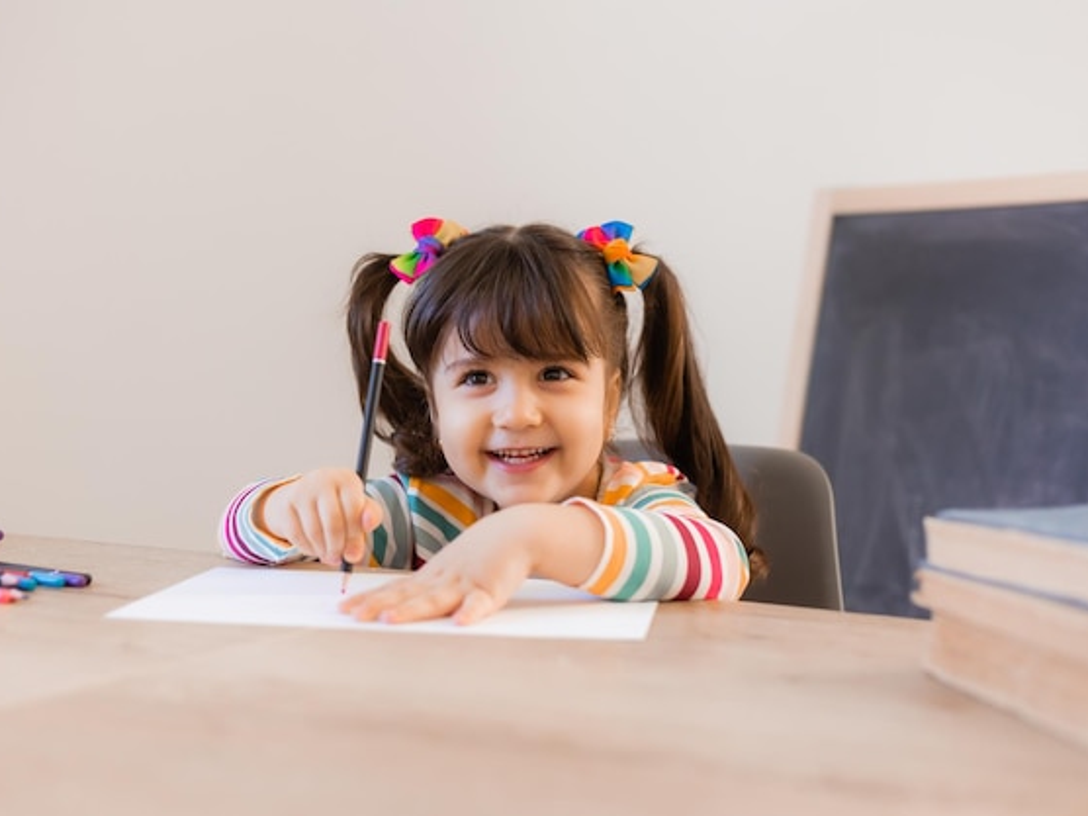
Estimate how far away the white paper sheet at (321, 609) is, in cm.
75.1
